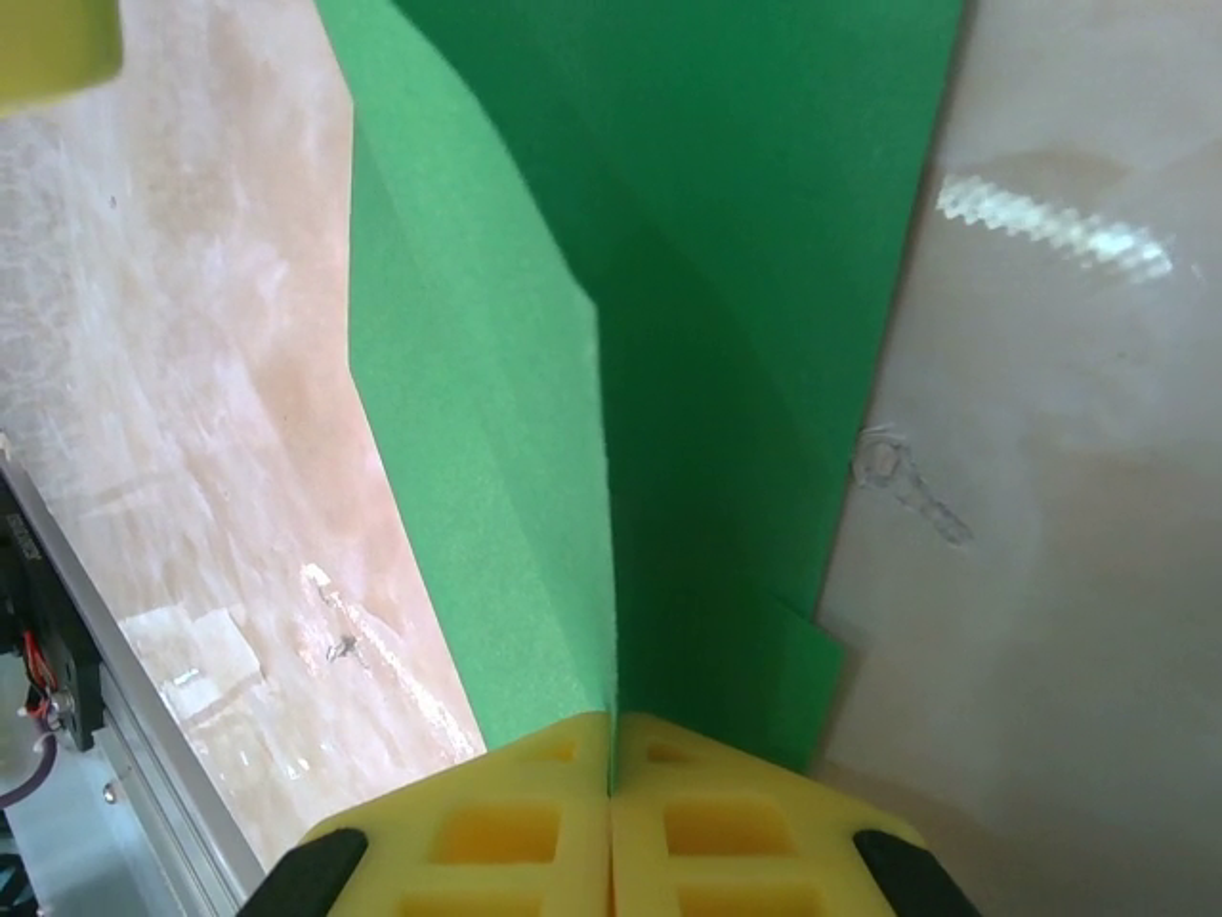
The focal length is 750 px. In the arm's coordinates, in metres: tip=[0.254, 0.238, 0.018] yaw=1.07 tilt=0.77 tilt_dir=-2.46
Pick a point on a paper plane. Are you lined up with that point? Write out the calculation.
Paper plane: pixel (726, 287)
Where the gripper would land if lowered vertically: (662, 722)
Gap right in the picture ≈ 0.010 m
Gap up in the picture ≈ 0.056 m
Picture right, in the arm's axes = (cos(yaw), sin(yaw)) = (cos(1.07), sin(1.07)) = (0.480, 0.877)
Picture up, in the arm's axes = (-sin(yaw), cos(yaw)) = (-0.877, 0.480)
Move = gap right × picture right + gap up × picture up = 0.010 × (0.480, 0.877) + 0.056 × (-0.877, 0.480) = (-0.044, 0.036) m
Target = tip + move = (0.254, 0.238) + (-0.044, 0.036) = (0.210, 0.274) m
Length of the move = √((-0.044)² + 0.036²) = 0.057 m
Lined up (within 0.02 m)? 0.057 ≥ 0.02, so no
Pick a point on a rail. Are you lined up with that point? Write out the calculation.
Rail: pixel (161, 786)
Where the gripper would land if lowered vertically: (662, 722)
Gap right in the picture ≈ -0.265 m
Gap up in the picture ≈ -0.132 m
Picture right, in the arm's axes = (cos(yaw), sin(yaw)) = (cos(1.07), sin(1.07)) = (0.480, 0.877)
Picture up, in the arm's axes = (-sin(yaw), cos(yaw)) = (-0.877, 0.480)
Move = gap right × picture right + gap up × picture up = -0.265 × (0.480, 0.877) + (-0.132) × (-0.877, 0.480) = (-0.011, -0.296) m
Target = tip + move = (0.254, 0.238) + (-0.011, -0.296) = (0.243, -0.058) m
Length of the move = √((-0.011)² + (-0.296)²) = 0.296 m
Lined up (within 0.02 m)? 0.296 ≥ 0.02, so no
